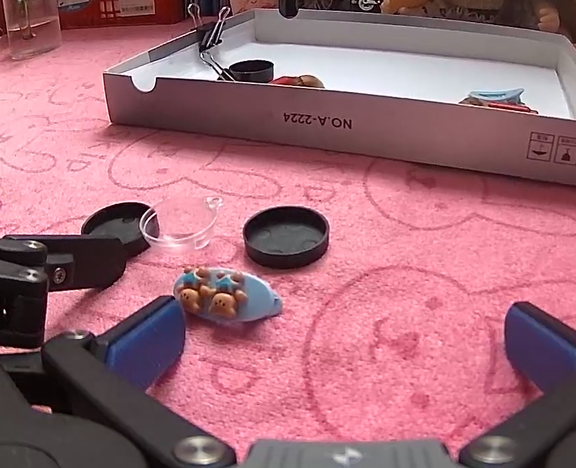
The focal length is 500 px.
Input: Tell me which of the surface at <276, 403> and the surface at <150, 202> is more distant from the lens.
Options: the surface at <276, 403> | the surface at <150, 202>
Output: the surface at <150, 202>
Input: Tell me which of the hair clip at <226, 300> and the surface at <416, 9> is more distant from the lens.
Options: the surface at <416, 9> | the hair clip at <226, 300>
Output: the surface at <416, 9>
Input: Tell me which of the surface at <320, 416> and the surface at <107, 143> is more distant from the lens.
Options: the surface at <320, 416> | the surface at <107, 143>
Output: the surface at <107, 143>
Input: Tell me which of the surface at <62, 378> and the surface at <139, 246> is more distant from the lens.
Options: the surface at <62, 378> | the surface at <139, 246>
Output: the surface at <139, 246>
